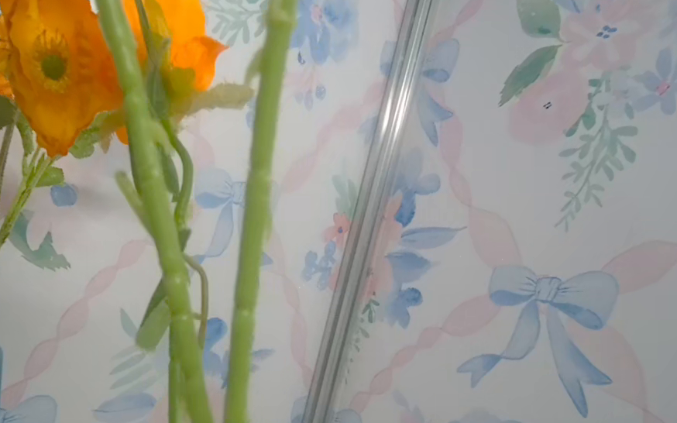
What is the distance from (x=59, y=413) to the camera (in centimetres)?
55.0

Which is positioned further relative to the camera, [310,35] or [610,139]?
[310,35]

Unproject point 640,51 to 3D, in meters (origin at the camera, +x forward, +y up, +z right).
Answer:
(0.697, 0.161, 0.324)

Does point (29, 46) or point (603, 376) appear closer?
point (29, 46)

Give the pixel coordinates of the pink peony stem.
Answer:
[241, 282]

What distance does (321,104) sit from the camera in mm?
810

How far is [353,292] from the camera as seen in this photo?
86.7 cm

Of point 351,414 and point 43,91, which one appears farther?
point 351,414

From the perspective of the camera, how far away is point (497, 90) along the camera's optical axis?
80.4 cm

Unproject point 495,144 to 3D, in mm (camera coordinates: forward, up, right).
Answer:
(790, 80, 202)

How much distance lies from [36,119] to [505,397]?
2.114 feet

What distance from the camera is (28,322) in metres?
0.519

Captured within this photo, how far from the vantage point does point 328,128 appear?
0.825m

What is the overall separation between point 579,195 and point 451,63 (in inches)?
10.95

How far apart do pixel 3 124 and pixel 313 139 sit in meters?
0.609

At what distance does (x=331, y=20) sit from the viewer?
0.802m

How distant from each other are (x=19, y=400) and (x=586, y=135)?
730 millimetres

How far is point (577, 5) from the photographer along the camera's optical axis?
75.8 cm
